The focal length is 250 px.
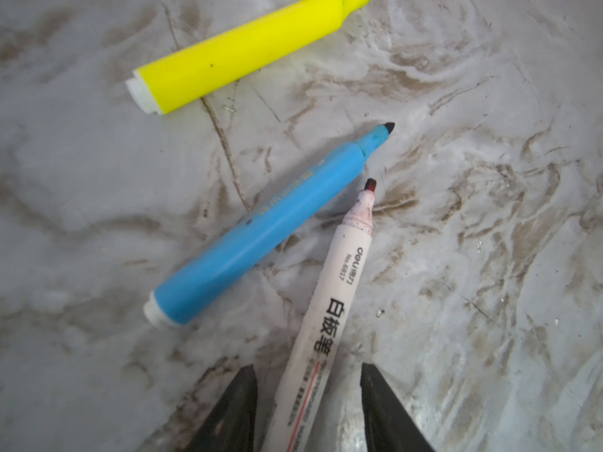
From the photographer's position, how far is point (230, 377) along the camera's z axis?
0.095 metres

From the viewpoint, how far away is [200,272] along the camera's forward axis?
88 millimetres

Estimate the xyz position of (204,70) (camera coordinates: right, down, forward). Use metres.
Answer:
(-0.037, -0.056, 0.103)

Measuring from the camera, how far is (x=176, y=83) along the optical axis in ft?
0.327

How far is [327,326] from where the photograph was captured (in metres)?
0.092

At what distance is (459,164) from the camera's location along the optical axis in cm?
13.4

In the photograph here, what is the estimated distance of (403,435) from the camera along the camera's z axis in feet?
0.193

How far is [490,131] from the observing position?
14.1cm

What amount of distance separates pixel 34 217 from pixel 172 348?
0.065m

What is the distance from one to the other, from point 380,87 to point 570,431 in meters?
0.190

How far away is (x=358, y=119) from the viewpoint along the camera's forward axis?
0.126 meters

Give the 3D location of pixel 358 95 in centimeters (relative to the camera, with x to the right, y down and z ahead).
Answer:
(2.9, -6.1, 12.9)

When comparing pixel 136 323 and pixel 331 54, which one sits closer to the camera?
pixel 136 323

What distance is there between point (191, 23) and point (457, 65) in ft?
0.457

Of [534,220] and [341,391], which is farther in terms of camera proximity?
[534,220]

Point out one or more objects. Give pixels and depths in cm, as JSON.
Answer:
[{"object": "blue pen", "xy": [259, 234], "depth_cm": 9.3}, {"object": "yellow pen", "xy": [242, 55], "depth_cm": 10.9}, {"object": "white-barrelled pen", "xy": [329, 306], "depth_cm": 9.3}]

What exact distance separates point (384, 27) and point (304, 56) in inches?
1.98
